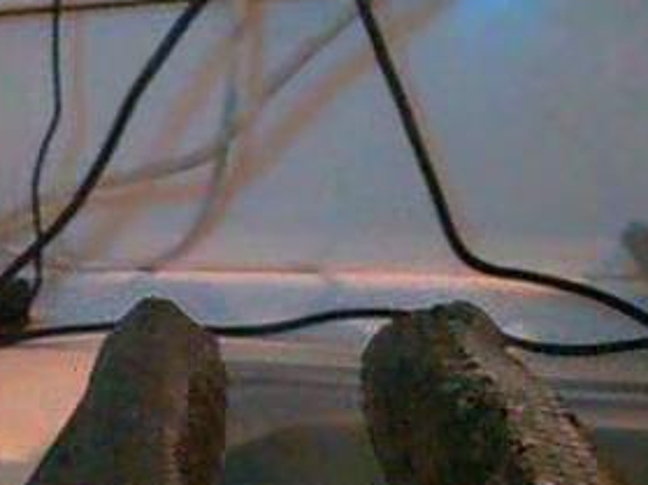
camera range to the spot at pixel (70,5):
52.6 cm
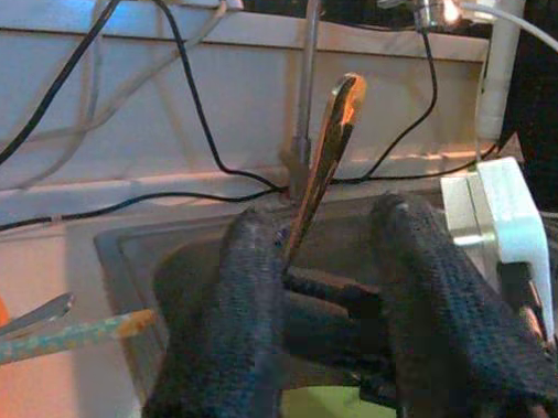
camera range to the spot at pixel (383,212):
9.7 cm
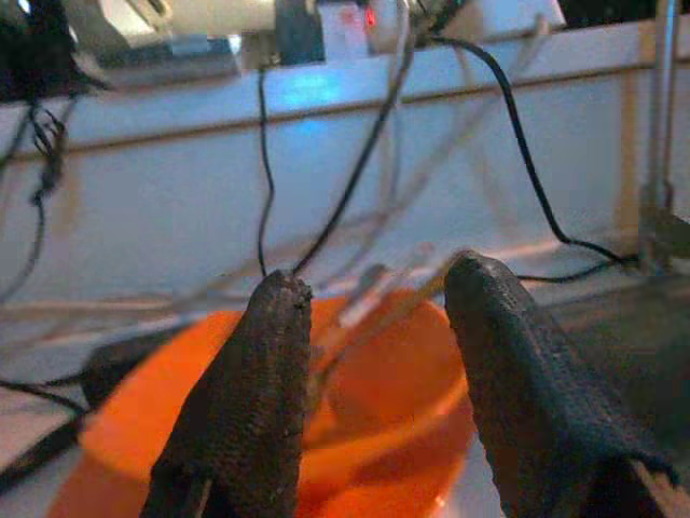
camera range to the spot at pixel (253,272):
39.1 cm
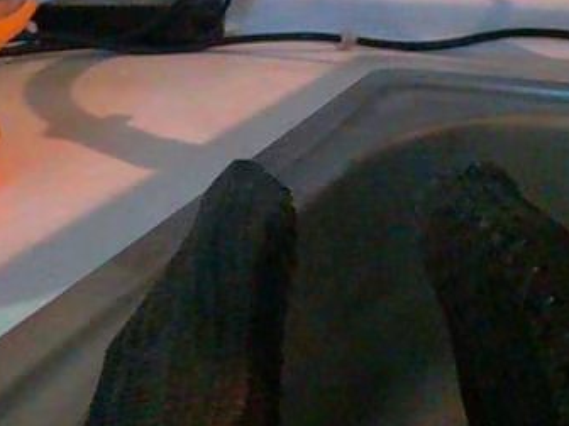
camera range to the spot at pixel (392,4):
42.7 cm
